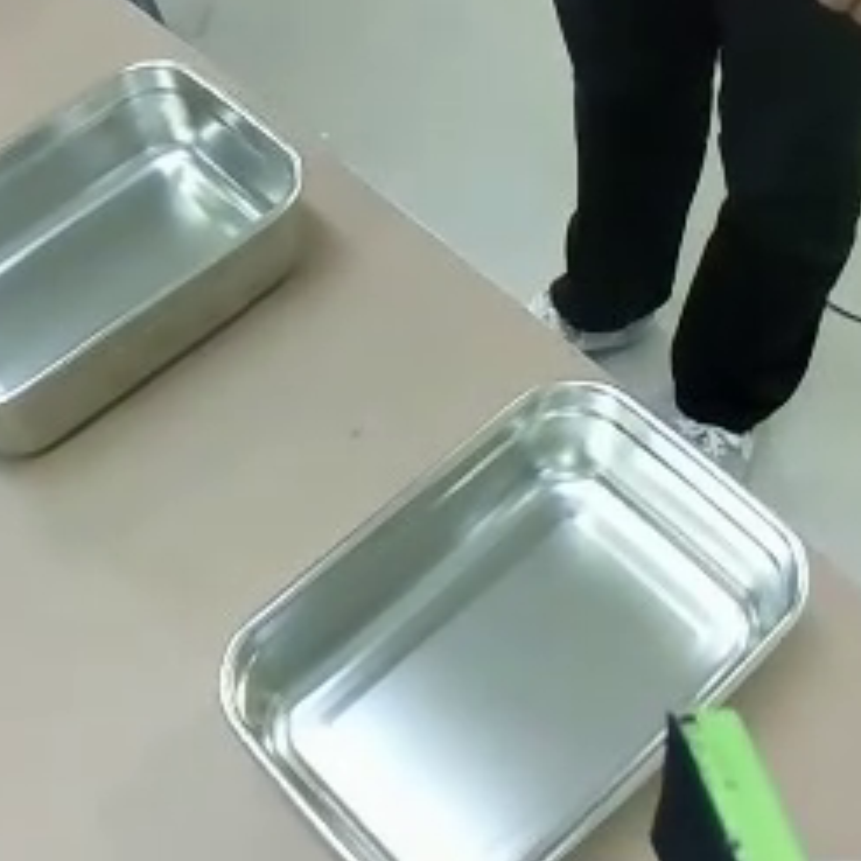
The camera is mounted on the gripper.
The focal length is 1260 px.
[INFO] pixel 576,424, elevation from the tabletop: 4.3 centimeters
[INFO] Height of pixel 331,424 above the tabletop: 0.0 centimeters
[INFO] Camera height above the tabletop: 43.9 centimeters
